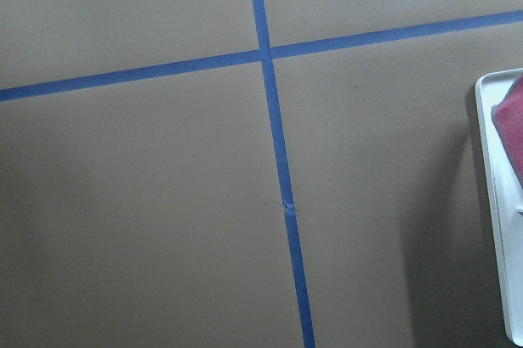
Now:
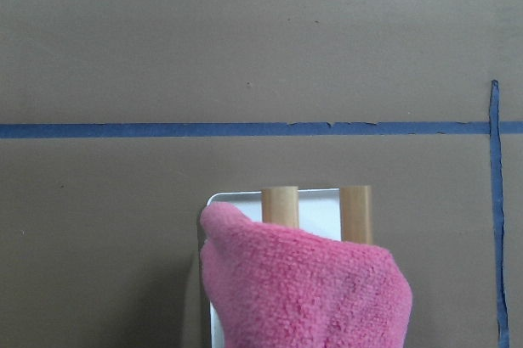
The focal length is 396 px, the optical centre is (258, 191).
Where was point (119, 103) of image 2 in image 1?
[393, 12]
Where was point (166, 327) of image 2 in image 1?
[449, 189]
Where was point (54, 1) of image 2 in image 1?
out of view
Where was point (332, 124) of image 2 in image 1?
out of view
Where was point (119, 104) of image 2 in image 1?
[393, 12]
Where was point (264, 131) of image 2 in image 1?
[513, 19]
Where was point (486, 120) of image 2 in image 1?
out of view
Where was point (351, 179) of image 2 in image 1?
out of view
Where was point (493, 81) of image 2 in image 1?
out of view
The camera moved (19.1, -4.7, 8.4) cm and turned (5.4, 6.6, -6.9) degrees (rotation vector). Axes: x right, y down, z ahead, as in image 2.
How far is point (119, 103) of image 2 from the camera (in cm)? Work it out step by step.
In image 1: (393, 12)
Lens distortion: small
With the camera's turn undone = (393, 12) rotated by (-5.4, -6.6, 6.9) degrees = (357, 74)
Shift in x = 357 - 119 = 238 px
Pixels from centre = 357 - 258 = 99 px
Depth = (focal length * move right - pixels from centre * move ahead) / shift = (396 * 19.1 - 99 * 8.4) / 238 = (7563.6 - 831.6) / 238 = 6732 / 238 = 28.3 cm
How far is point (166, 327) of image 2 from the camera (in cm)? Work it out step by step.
In image 1: (449, 189)
Lens distortion: small
With the camera's turn undone = (449, 189) rotated by (-5.4, -6.6, 6.9) degrees = (393, 245)
Shift in x = 393 - 166 = 227 px
Pixels from centre = 393 - 258 = 135 px
Depth = (focal length * move right - pixels from centre * move ahead) / shift = (396 * 19.1 - 135 * 8.4) / 227 = (7563.6 - 1134) / 227 = 6429.6 / 227 = 28.3 cm
